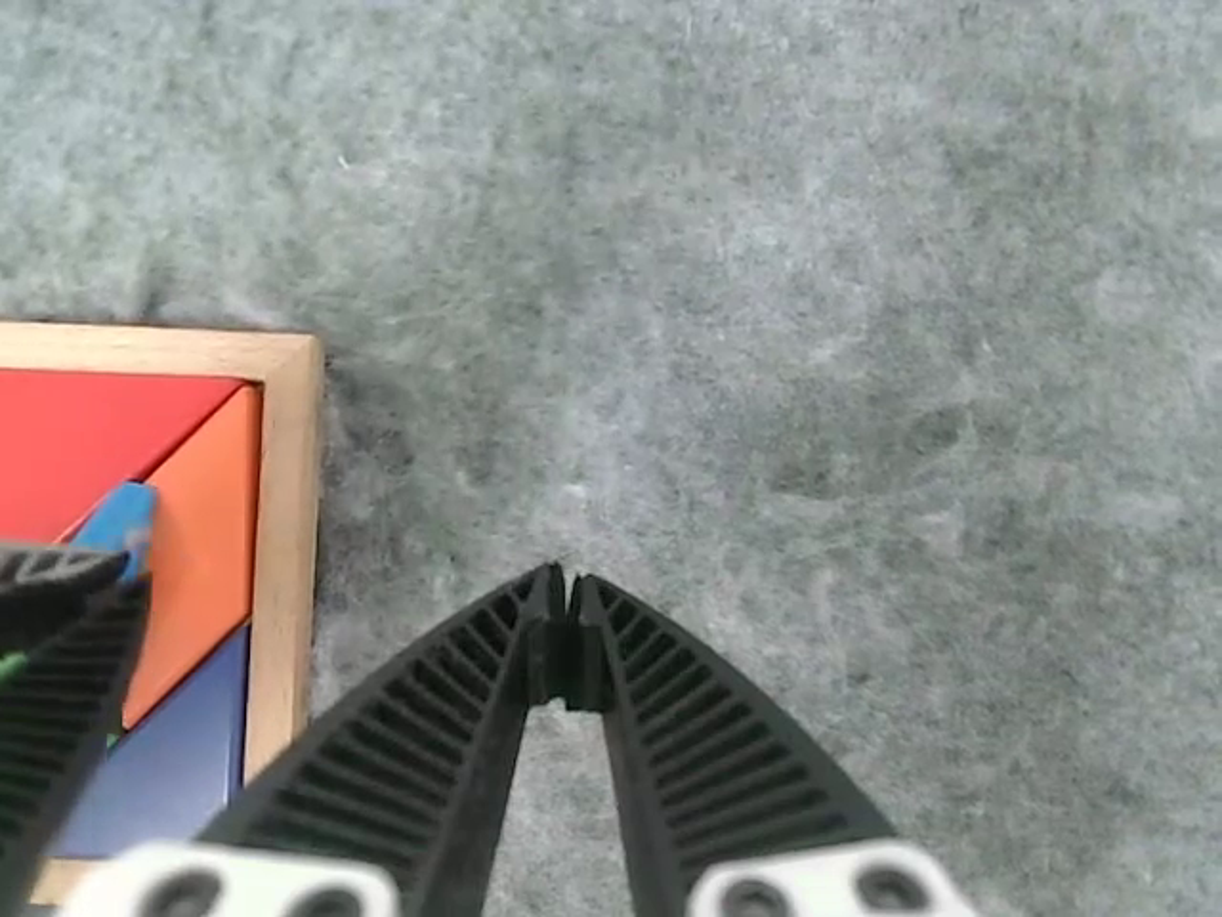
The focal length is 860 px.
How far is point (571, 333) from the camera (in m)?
0.197
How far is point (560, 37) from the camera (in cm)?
20.1
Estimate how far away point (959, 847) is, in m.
0.193
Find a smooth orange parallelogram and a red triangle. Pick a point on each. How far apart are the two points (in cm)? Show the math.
Smooth orange parallelogram: at (201, 554), depth ≈ 18.4 cm
Red triangle: at (83, 430), depth ≈ 18.5 cm
Offset across the image ≈ 3.7 cm
Depth offset = 18.5 − 18.4 = 0.1 cm
Distance = √(offset across the image² + depth offset²) = √(3.7² + 0.1²) = 3.7 cm
